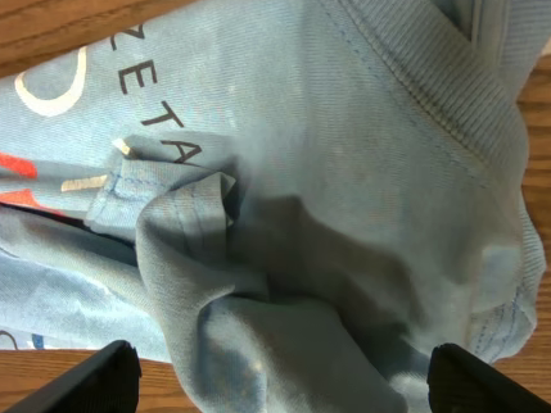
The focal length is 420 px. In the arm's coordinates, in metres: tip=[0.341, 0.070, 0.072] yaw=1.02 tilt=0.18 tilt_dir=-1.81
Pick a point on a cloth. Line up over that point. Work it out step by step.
Cloth: pixel (222, 194)
Spot straight below the gripper: (312, 237)
Gap right in the image ≈ -0.028 m
Gap up in the image ≈ 0.018 m
Image right, in the arm's axes = (cos(yaw), sin(yaw)) = (cos(1.02), sin(1.02)) = (0.523, 0.852)
Image up, in the arm's axes = (-sin(yaw), cos(yaw)) = (-0.852, 0.523)
Move = gap right * image right + gap up * image up = -0.028 * (0.523, 0.852) + 0.018 * (-0.852, 0.523) = (-0.030, -0.014) m
Target = tip + move = (0.341, 0.070) + (-0.030, -0.014) = (0.311, 0.056) m
Distance to move = sqrt((-0.030)^2 + (-0.014)^2) = 0.033 m
Lined up to begin with (within 0.02 m)? 0.033 >= 0.02, so no
